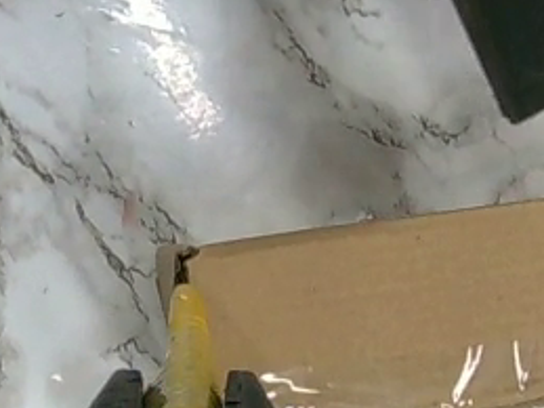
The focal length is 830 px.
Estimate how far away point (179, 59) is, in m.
0.285
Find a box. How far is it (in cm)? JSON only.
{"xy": [377, 329], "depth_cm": 20.0}
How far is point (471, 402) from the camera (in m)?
0.202
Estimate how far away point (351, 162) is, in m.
0.295
